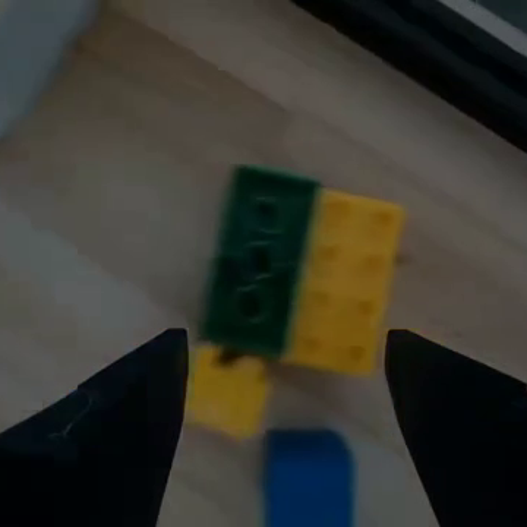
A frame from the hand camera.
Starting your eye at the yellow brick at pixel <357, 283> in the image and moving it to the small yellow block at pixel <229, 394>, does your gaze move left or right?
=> left
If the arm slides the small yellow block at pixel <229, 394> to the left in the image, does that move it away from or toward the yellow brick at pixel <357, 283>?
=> away from
